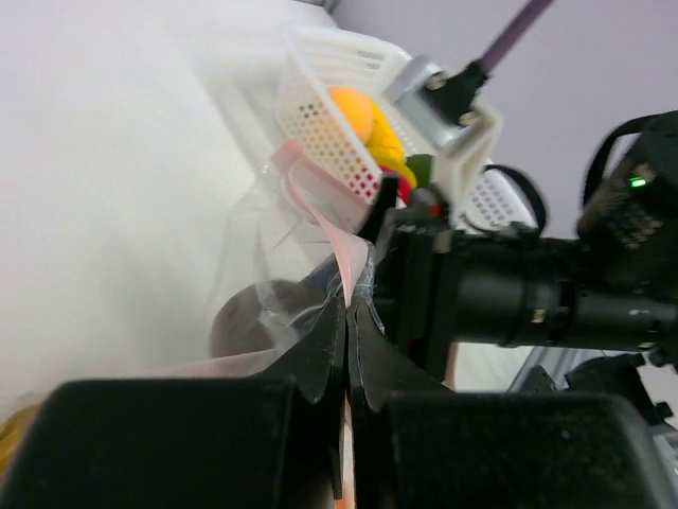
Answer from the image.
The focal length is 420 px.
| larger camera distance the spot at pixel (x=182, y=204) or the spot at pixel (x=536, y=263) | the spot at pixel (x=182, y=204) |
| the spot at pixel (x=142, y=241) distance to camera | 334 mm |
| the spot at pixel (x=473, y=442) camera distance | 31 mm |
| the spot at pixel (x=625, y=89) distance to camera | 584 mm |
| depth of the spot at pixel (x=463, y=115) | 169 mm |
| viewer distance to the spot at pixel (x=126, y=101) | 397 mm |
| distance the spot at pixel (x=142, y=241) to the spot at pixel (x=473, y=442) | 350 mm |
